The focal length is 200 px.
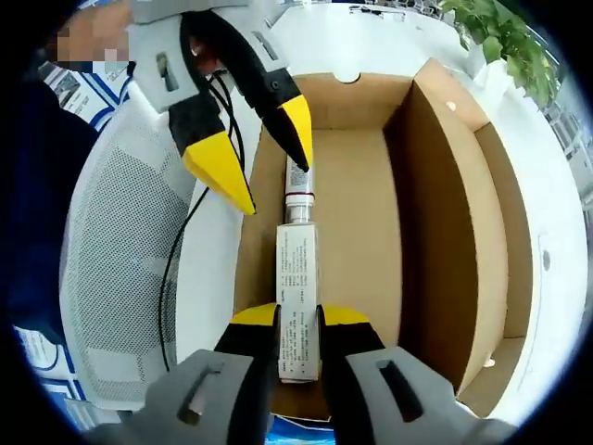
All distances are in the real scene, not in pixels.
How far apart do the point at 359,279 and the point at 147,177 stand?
329 mm

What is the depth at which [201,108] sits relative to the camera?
0.232 ft

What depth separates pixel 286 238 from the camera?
0.12 meters

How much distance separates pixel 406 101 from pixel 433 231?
147 mm

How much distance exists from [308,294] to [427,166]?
0.508 feet

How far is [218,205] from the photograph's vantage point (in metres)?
0.23

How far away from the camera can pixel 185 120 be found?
0.223 feet

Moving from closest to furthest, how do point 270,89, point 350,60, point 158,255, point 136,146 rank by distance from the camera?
point 270,89 < point 136,146 < point 158,255 < point 350,60

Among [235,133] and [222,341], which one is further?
[235,133]

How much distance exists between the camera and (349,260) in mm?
182

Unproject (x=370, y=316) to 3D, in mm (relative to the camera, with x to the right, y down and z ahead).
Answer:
(69, 93, 160)

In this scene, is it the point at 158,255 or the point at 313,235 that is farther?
the point at 158,255

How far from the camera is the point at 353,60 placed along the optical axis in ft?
0.96

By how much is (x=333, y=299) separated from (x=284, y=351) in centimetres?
8.7

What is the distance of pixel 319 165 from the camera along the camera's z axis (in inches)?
8.72

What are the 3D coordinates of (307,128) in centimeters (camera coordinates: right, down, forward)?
(0.6, -5.7, 11.3)

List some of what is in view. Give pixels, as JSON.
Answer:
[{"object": "black cable", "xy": [172, 252]}, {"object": "mesh chair", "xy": [116, 278]}]

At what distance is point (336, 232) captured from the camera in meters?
0.19
